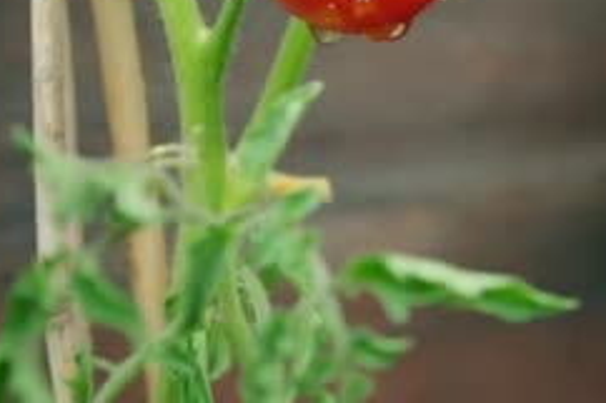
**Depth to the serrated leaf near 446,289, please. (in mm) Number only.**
661

